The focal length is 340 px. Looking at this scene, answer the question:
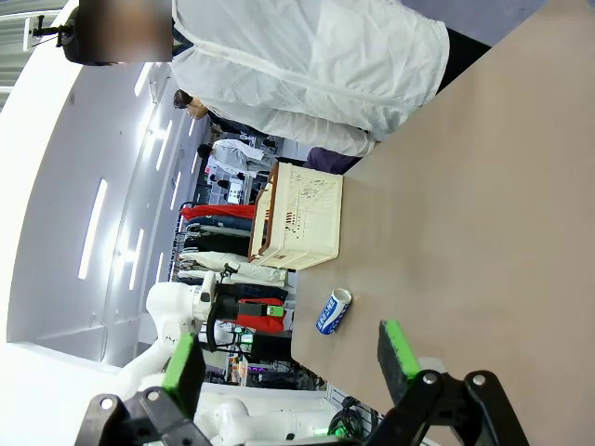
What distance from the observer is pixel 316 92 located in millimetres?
644

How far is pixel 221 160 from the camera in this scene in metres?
4.782

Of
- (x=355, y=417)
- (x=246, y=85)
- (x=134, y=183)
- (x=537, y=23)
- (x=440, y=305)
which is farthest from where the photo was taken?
(x=134, y=183)

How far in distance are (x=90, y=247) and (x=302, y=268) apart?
310.2 centimetres

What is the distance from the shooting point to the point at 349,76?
0.611 metres

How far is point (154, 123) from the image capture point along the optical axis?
5024mm

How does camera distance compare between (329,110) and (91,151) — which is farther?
(91,151)

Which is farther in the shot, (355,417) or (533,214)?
(355,417)

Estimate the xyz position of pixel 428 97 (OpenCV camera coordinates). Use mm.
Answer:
(282, -289, 650)

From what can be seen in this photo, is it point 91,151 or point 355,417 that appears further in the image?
point 91,151

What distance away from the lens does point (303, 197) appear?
91.9cm

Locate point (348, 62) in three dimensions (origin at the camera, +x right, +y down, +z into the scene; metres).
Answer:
(0.097, -0.326, 0.591)

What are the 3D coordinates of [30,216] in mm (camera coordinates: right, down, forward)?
(-2066, -105, 2000)

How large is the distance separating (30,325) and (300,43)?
281.5cm

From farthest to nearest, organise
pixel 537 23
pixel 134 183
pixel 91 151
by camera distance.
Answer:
1. pixel 134 183
2. pixel 91 151
3. pixel 537 23

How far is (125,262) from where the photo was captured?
15.350ft

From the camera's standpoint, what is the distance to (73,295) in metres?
2.912

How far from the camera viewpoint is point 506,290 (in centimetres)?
35.5

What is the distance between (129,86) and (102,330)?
3206 mm

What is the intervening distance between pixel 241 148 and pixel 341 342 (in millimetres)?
4308

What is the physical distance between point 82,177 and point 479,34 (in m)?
3.561

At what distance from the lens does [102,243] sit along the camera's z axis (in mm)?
3711

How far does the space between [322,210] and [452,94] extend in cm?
50.2
